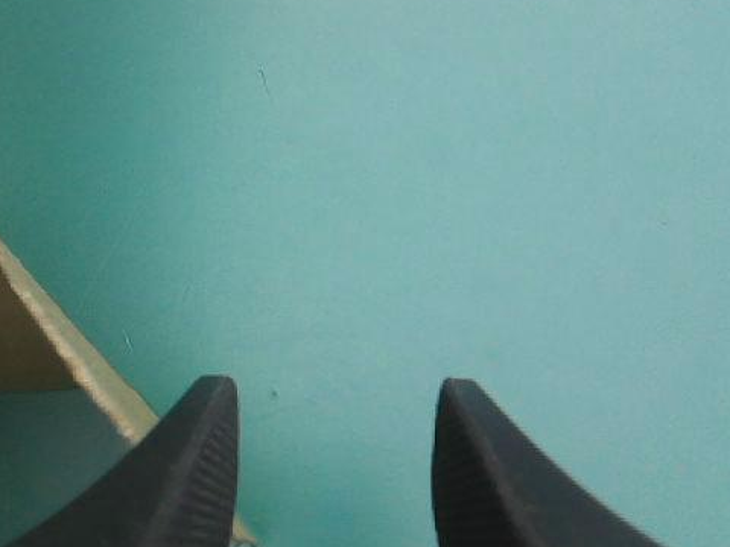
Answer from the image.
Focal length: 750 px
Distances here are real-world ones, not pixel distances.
What distance is there between the point at (113, 38) and the point at (92, 20)? Reply in plain English.
Answer:
The straight-line distance between the point at (113, 38) and the point at (92, 20) is 0.018 m.
In three-dimensional space, how far apart are the point at (685, 368) and the point at (648, 234)? Reply in plain English.
Answer:
A straight line from the point at (685, 368) to the point at (648, 234) would be 0.068 m long.
For this image, determine the depth of the point at (685, 368). Reply in plain English.
Answer:
From the lens, the point at (685, 368) is about 0.372 m away.
